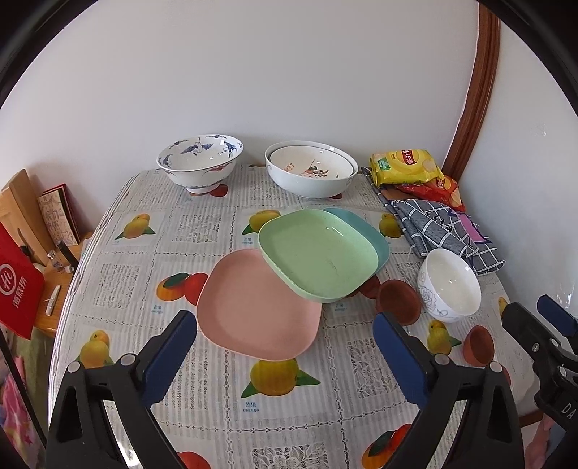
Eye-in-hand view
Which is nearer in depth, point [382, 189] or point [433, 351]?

Point [433, 351].

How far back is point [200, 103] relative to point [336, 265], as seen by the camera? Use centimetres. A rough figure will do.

11 cm.

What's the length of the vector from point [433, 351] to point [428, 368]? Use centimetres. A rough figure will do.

27 cm.

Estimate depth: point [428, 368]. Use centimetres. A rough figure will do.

6 cm.

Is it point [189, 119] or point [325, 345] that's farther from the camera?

Point [189, 119].

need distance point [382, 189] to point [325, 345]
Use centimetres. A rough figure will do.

40 cm.

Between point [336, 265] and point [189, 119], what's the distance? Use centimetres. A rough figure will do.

47 cm.

